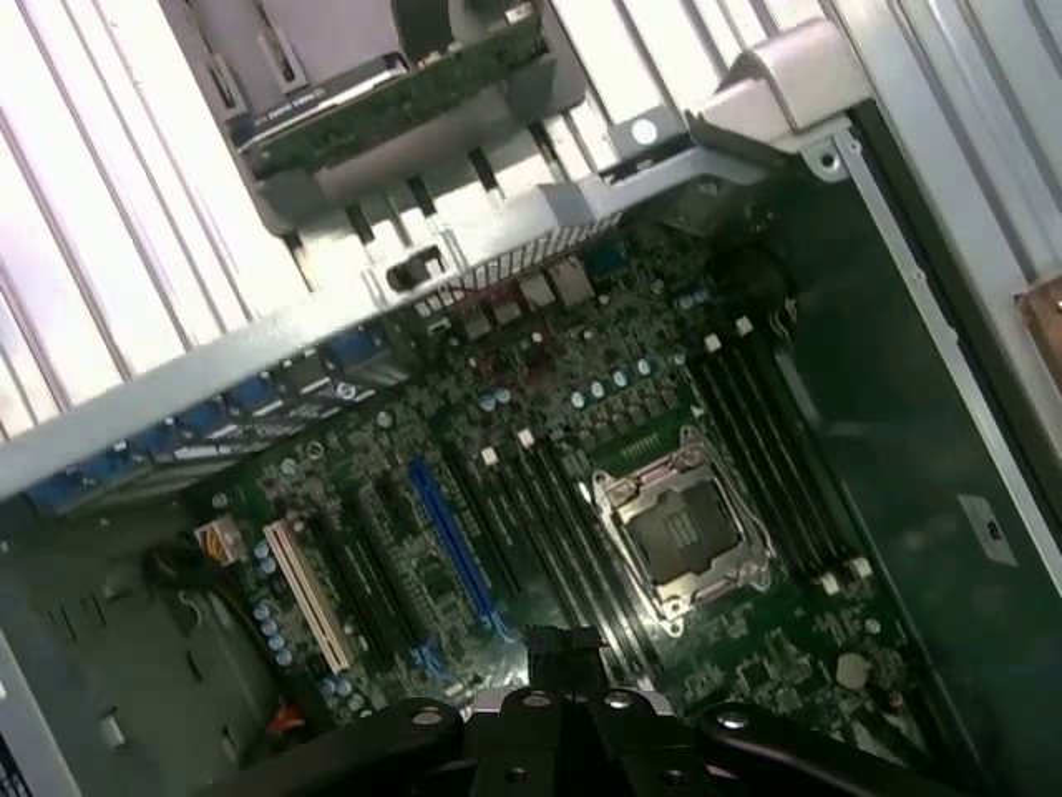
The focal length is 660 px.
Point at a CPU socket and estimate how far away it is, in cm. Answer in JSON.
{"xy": [687, 535], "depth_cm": 36.6}
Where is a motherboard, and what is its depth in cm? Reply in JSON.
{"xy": [594, 457], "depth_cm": 36.7}
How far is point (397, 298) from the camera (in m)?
0.217
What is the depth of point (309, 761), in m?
0.088
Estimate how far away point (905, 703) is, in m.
0.381
